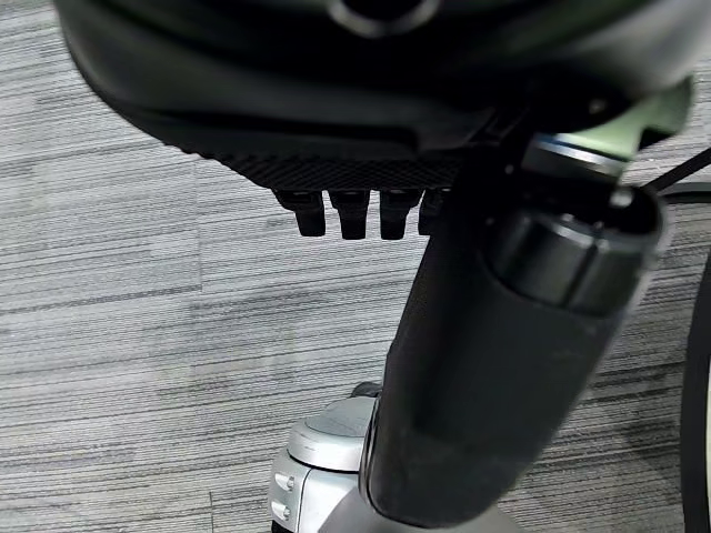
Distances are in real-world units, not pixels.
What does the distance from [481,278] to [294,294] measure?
562 millimetres

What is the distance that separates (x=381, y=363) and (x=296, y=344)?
148 millimetres

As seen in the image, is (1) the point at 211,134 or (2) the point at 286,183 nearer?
(1) the point at 211,134

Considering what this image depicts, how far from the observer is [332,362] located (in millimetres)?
566

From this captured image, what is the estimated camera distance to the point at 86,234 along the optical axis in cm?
61.2

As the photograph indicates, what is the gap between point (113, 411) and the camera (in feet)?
1.848

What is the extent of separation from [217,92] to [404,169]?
0.038 metres

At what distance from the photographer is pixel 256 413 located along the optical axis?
0.557m

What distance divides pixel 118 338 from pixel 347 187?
66.7cm

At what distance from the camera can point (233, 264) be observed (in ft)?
1.966

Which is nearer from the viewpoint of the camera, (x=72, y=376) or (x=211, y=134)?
(x=211, y=134)

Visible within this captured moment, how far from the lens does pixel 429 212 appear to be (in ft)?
0.394

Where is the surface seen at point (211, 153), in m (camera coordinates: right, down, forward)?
(-0.031, -0.025, 0.066)

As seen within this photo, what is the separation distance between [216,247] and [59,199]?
31.4 cm

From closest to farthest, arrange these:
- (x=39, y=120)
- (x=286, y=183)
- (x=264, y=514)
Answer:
(x=286, y=183) < (x=264, y=514) < (x=39, y=120)

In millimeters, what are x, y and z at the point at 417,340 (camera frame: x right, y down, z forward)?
(8, 11, 60)

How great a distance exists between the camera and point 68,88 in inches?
25.93

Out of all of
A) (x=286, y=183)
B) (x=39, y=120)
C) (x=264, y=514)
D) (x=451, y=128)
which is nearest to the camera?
(x=451, y=128)

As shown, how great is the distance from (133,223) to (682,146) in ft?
3.307

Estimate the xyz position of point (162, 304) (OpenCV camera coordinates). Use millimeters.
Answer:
(-363, 43, 590)

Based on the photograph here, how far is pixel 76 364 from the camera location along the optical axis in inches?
22.70

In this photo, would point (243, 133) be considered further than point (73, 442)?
No

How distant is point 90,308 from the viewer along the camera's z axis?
59.2 centimetres
